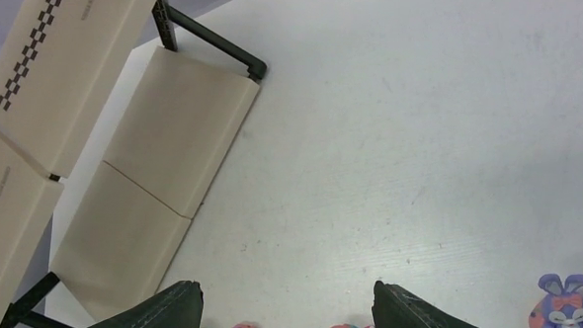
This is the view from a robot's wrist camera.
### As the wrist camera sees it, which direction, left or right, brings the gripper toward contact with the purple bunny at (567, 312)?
right

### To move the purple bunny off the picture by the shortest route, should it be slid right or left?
right

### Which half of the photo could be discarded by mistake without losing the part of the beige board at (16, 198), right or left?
right

